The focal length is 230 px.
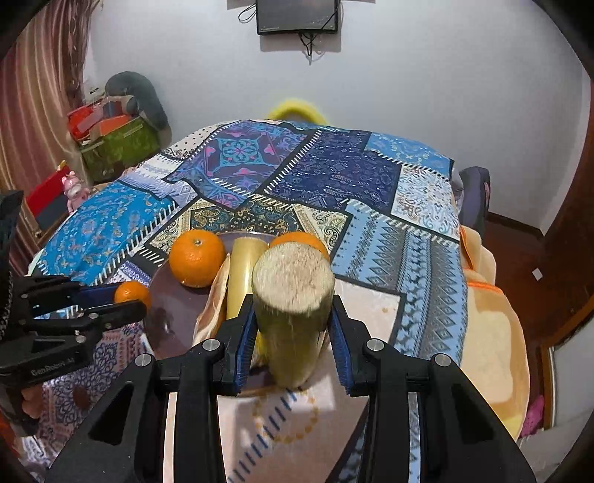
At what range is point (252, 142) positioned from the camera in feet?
1.494

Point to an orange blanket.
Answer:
[490, 316]

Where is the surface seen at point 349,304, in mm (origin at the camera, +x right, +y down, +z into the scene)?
(61, 60, 225)

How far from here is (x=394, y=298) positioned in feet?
0.736

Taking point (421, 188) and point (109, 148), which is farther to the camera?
point (109, 148)

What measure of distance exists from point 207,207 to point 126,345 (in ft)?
0.785

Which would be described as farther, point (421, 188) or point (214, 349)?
point (421, 188)

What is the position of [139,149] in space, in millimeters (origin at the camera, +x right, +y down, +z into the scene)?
(-996, -645, 1188)

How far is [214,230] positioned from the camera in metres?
0.317

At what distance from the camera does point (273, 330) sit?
9.6 centimetres

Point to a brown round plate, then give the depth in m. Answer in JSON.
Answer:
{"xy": [174, 316], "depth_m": 0.206}

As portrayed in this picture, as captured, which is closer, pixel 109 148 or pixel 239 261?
pixel 239 261

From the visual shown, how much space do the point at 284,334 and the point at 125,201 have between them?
1.278 feet

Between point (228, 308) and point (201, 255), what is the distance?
0.068 meters

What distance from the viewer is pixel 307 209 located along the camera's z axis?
1.103 ft

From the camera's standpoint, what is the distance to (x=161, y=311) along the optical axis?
202 millimetres

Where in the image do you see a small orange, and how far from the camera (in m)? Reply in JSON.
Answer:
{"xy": [130, 292], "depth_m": 0.152}

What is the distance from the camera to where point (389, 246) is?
282 millimetres

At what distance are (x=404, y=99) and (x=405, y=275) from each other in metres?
1.118

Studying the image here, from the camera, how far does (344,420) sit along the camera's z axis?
146mm
